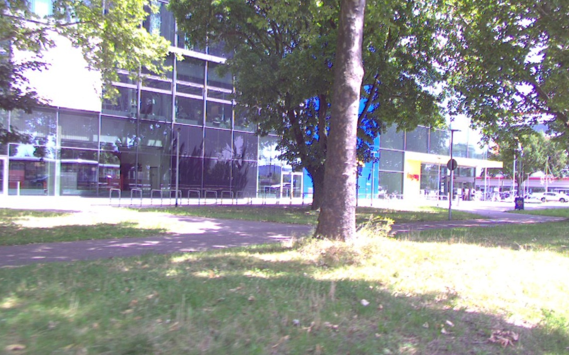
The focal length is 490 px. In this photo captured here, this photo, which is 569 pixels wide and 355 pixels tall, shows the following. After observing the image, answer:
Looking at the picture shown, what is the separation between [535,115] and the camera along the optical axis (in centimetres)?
3106

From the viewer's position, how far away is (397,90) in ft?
116

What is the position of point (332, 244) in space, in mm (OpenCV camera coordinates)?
(812, 1092, 8386)

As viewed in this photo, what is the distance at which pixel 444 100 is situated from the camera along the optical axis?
111ft

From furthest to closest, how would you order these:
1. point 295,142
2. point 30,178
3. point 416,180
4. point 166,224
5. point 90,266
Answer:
point 30,178 > point 416,180 > point 295,142 > point 166,224 > point 90,266

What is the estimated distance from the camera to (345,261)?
7.77 metres

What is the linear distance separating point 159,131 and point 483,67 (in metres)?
29.9

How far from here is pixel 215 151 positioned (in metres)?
37.2

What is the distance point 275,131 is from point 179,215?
33.6ft

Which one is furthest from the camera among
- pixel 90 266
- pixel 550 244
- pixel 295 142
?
pixel 295 142

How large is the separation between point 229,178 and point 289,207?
9106mm

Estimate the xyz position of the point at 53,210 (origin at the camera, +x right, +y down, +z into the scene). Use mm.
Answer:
(-9538, 1322, 19739)

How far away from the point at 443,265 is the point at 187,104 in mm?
35082

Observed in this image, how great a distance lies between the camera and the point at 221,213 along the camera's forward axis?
79.0 ft

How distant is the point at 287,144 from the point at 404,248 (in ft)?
62.9

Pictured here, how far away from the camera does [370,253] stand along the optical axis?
27.2ft

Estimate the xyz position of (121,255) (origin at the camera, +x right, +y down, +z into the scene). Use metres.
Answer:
(-2.96, 1.37, 8.77)

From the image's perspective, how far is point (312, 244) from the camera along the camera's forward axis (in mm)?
8565

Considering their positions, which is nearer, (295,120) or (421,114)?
(295,120)

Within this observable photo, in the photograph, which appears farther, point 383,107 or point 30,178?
point 30,178

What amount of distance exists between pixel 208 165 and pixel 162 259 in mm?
29173

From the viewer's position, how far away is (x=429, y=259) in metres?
8.25

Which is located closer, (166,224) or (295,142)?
(166,224)
